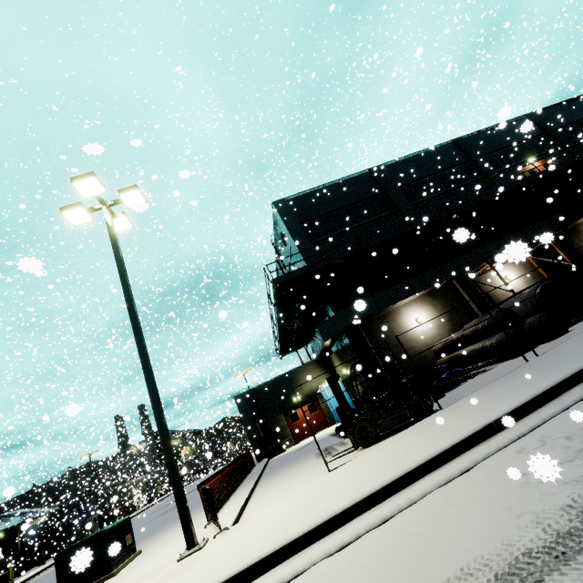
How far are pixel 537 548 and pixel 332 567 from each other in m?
2.21

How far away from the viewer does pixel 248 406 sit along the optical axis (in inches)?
889

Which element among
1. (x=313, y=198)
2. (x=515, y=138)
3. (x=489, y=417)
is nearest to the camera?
(x=489, y=417)

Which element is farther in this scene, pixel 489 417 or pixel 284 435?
pixel 284 435

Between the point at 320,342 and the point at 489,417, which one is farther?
the point at 320,342

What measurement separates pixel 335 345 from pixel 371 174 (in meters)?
13.2

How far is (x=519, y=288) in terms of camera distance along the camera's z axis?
1848 centimetres

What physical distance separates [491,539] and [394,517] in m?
1.51

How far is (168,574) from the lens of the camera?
528 cm

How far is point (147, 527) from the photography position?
58.7ft

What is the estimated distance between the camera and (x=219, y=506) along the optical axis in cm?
918

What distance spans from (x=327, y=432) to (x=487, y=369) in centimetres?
1112

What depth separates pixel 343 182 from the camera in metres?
22.0

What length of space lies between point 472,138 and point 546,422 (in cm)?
2718

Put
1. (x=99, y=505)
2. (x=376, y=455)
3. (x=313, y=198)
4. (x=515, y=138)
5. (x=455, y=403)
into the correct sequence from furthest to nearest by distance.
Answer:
1. (x=99, y=505)
2. (x=515, y=138)
3. (x=313, y=198)
4. (x=455, y=403)
5. (x=376, y=455)

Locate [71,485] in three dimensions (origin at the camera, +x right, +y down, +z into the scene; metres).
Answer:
(-35.35, 31.25, 46.84)

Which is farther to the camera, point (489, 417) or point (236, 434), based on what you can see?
point (236, 434)

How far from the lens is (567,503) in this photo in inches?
99.6

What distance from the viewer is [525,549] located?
2.27 m

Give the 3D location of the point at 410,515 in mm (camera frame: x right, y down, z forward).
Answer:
(1494, 2811, 3664)

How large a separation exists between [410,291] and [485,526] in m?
15.0

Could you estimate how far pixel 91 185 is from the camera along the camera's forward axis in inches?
346

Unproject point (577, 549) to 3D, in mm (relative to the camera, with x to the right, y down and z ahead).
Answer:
(2024, 1831, 2066)
